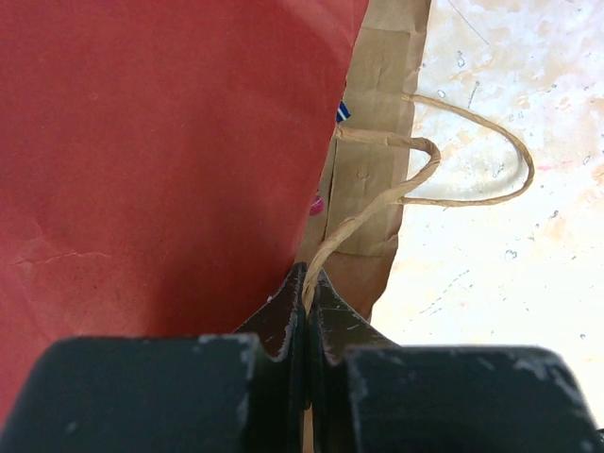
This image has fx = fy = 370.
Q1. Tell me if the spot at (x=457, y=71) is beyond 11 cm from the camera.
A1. Yep

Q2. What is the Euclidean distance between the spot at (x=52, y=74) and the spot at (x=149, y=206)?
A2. The distance is about 5.7 cm.

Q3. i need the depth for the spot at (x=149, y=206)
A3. Depth: 13.2 cm.

